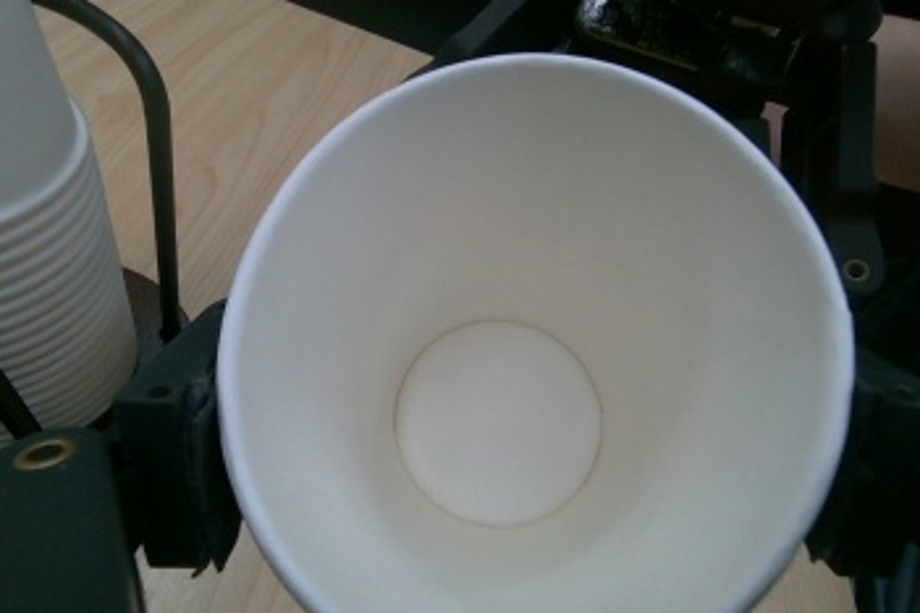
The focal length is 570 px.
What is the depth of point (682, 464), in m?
0.080
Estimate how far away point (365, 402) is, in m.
0.098
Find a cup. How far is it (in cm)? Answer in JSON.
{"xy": [536, 341], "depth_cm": 11.0}
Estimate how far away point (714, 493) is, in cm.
7.2
